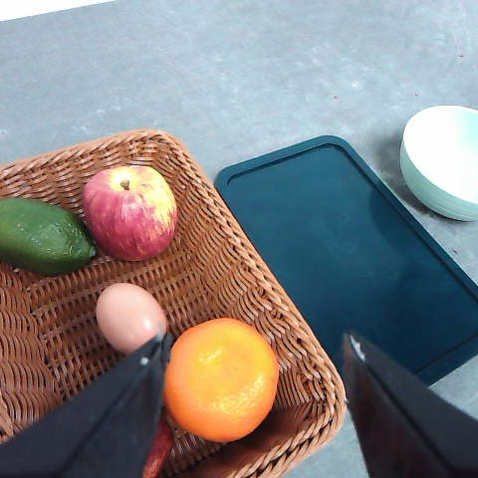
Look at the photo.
**Question:** I'm wondering whether the red apple at (128,199) is less wide than 10 centimetres.
a) No
b) Yes
**Answer:** b)

**Question:** How much distance lies between the red apple at (128,199) and the basket at (35,344), point to point?
a) 6.8 centimetres
b) 12.5 centimetres
**Answer:** b)

